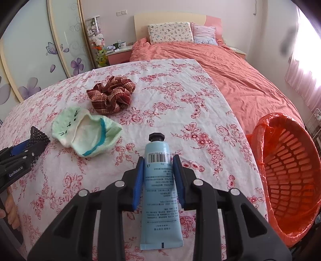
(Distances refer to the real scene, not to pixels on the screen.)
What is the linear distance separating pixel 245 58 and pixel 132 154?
3.120 meters

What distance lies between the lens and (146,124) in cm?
16.4

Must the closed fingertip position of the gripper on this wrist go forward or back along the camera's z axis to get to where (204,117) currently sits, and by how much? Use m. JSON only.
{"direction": "forward", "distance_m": 0.037}

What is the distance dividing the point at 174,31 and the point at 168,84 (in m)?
1.830

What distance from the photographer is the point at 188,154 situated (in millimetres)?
133

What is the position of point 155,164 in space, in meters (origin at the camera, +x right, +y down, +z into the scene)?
(-0.003, 0.029, 0.103)

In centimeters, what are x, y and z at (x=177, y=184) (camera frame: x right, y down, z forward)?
(1.3, 3.8, 8.4)

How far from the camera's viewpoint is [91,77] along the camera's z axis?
0.287 metres

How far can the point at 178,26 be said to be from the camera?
134.4cm

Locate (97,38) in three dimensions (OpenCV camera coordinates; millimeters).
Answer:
(-988, -1485, 1363)

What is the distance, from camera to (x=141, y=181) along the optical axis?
91mm

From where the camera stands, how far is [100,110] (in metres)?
0.171

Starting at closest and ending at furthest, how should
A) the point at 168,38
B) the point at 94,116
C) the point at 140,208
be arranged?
the point at 140,208 → the point at 94,116 → the point at 168,38

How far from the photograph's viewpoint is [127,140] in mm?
150

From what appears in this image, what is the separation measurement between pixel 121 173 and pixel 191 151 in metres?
0.080

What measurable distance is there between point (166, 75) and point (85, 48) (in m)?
2.192

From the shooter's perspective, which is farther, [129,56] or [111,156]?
[129,56]

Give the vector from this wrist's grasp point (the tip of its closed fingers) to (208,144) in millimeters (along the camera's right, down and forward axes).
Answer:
(58, -21, 10)

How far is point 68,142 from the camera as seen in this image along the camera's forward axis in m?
0.144

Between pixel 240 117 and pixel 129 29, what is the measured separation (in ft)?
6.807

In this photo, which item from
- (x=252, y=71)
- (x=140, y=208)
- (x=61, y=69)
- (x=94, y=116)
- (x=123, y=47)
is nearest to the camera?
(x=140, y=208)

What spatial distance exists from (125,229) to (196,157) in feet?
0.349

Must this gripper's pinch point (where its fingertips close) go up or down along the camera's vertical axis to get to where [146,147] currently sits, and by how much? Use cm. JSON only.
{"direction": "up", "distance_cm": 2.1}

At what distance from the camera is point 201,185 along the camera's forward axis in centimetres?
6.9

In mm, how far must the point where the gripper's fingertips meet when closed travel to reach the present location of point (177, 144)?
32

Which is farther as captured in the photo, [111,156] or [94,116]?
[94,116]

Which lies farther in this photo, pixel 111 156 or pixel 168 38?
pixel 168 38
